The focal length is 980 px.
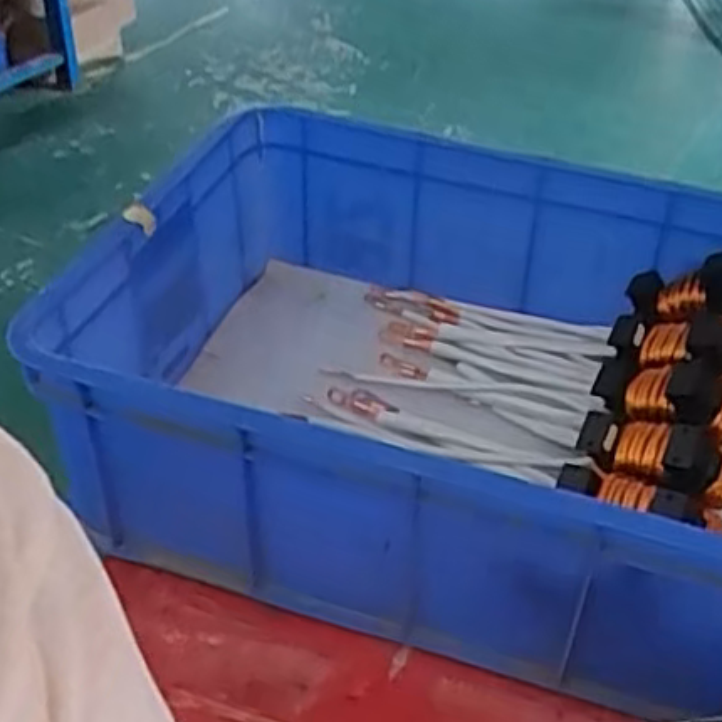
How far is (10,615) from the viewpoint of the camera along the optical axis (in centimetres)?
19.8

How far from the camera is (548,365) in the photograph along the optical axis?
0.93m

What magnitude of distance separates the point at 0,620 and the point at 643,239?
0.78 metres

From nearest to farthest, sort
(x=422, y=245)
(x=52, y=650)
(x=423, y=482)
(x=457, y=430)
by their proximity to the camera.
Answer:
(x=52, y=650) → (x=423, y=482) → (x=457, y=430) → (x=422, y=245)

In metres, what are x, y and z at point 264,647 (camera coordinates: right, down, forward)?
(-0.071, 0.212, 0.732)

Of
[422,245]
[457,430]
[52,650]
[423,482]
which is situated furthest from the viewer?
[422,245]

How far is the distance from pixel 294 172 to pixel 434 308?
19.7 centimetres

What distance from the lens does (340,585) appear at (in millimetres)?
726

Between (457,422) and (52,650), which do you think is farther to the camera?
(457,422)

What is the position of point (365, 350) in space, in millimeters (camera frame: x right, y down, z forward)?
(5, -11, 978)

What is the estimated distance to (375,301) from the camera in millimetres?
1029

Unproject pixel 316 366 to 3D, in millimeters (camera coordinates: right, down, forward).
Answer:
(-42, 6, 946)

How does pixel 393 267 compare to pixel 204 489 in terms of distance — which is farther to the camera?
pixel 393 267

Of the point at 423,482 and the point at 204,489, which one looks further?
the point at 204,489

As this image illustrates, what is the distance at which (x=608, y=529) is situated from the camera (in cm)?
58.0

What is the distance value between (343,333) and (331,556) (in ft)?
1.09

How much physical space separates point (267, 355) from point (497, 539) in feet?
1.28

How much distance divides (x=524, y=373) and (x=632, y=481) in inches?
9.37

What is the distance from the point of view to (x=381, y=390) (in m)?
0.91

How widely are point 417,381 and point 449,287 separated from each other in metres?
0.13

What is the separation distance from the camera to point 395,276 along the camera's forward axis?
102.3 cm

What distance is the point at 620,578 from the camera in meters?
0.62

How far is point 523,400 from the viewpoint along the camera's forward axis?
35.40 inches
